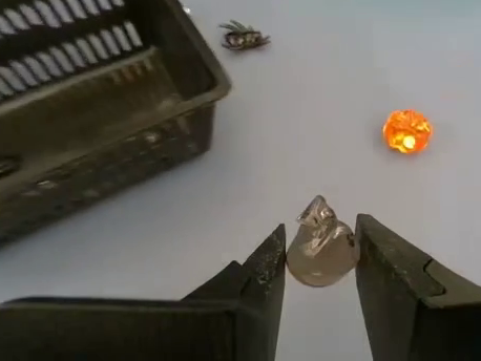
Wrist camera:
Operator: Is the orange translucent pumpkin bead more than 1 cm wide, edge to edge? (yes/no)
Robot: Yes
